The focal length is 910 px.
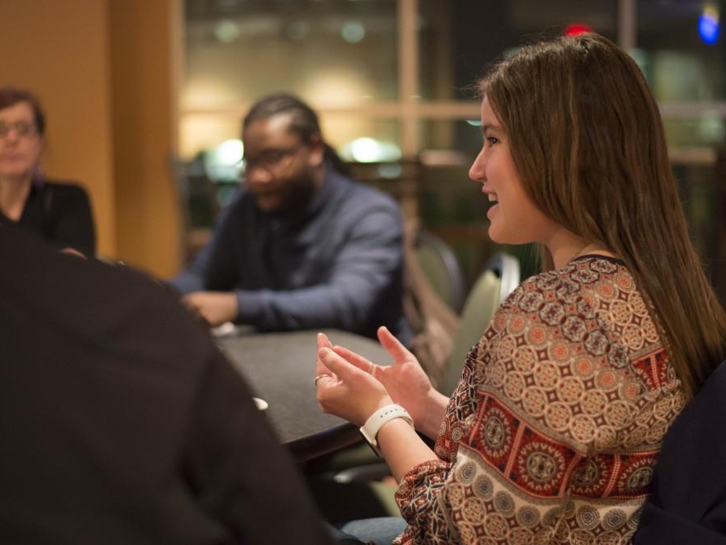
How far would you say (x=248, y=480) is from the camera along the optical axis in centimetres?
56

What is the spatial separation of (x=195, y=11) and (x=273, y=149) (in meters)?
3.24

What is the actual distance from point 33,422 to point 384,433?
689 millimetres

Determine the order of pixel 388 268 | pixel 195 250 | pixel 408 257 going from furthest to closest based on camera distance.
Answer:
pixel 195 250
pixel 408 257
pixel 388 268

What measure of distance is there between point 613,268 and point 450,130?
4948mm

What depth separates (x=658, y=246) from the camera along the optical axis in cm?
110

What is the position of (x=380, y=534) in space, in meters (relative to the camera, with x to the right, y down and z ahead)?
(0.03, 0.40, 1.41)

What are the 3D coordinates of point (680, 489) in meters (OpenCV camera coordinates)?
(0.34, 0.24, 0.99)

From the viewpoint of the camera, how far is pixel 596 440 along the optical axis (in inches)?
38.3

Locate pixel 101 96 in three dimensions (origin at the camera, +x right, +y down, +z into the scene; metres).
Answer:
(-1.28, -0.86, 4.46)

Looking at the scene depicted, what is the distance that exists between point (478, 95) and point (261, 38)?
476 cm

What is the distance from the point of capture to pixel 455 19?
592cm

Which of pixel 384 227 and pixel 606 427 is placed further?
pixel 384 227

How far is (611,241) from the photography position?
3.54 feet

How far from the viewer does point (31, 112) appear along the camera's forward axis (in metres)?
2.99

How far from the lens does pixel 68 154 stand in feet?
14.5

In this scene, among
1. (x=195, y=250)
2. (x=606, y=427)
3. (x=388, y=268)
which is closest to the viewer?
(x=606, y=427)

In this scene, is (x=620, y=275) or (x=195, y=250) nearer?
(x=620, y=275)

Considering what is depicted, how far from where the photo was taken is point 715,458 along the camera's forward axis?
0.97 meters

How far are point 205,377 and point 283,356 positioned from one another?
1428 mm

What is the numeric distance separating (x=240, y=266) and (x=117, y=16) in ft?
9.27

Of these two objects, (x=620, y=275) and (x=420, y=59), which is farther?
(x=420, y=59)

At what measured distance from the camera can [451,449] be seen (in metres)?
1.16
